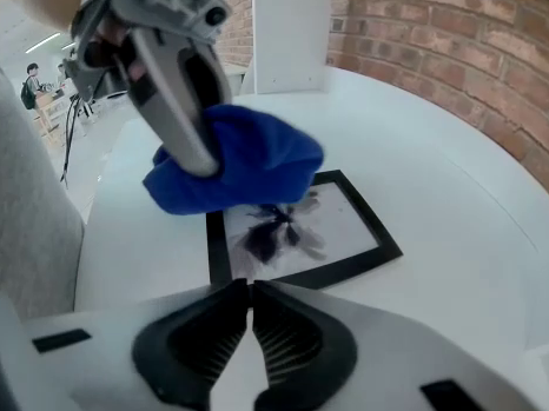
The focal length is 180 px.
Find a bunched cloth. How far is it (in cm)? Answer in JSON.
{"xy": [240, 160], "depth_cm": 10.7}
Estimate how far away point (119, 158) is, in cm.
25.6
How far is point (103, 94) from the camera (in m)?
0.107
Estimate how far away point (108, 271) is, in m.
0.130
